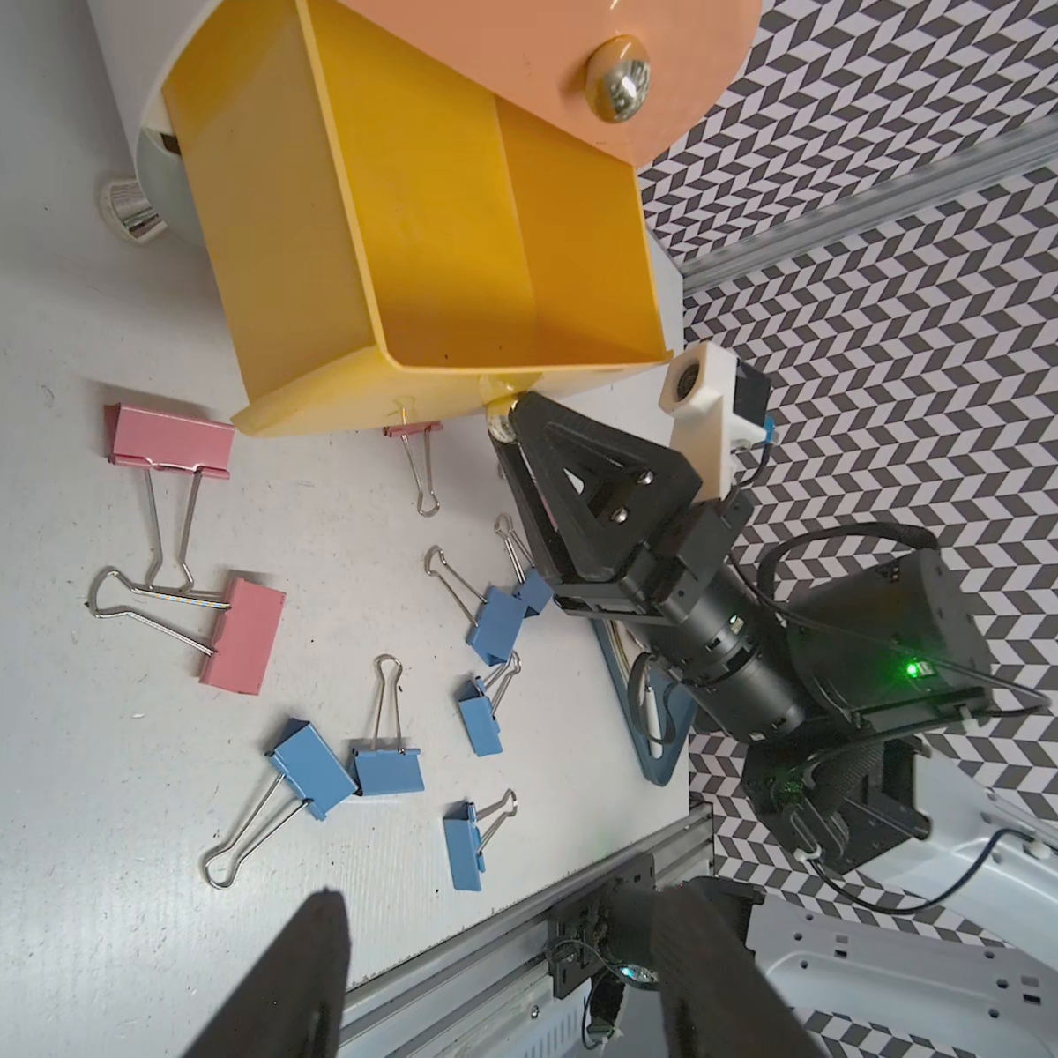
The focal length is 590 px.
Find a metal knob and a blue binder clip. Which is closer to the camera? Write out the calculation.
Metal knob: pixel (614, 75), depth ≈ 20.1 cm
Blue binder clip: pixel (467, 839), depth ≈ 42.0 cm
Compare the depths: 20.1 < 42.0
Answer: metal knob
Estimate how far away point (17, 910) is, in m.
0.233
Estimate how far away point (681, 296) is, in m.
0.874
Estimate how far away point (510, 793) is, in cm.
48.3
